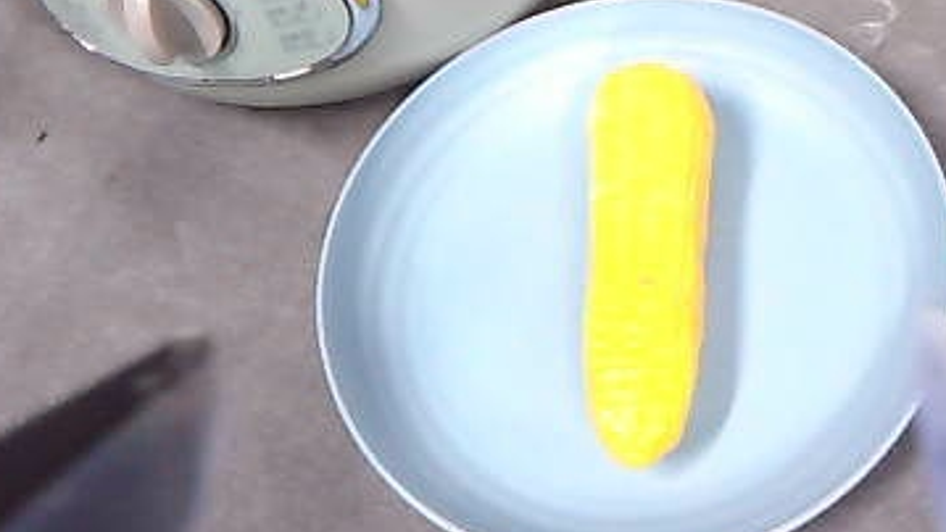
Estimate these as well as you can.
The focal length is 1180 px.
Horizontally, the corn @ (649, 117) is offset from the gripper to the right.
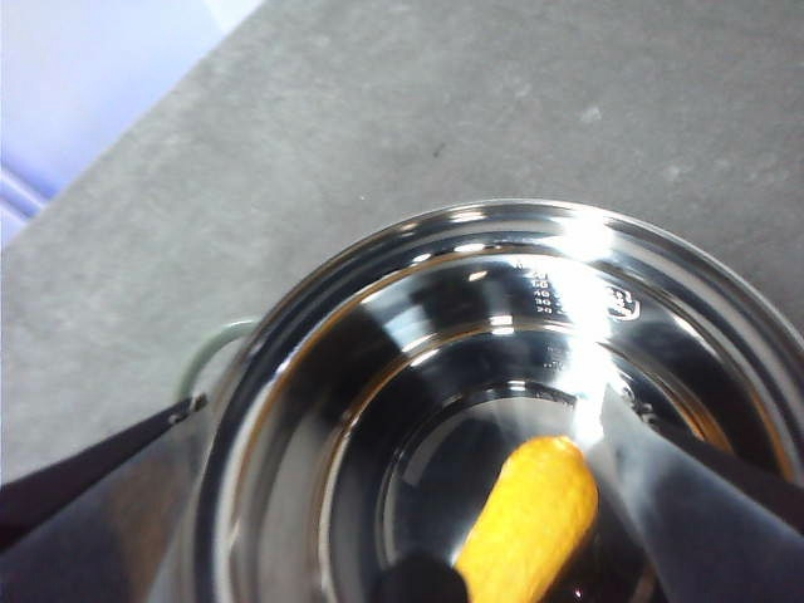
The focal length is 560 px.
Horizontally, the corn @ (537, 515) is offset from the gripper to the right.
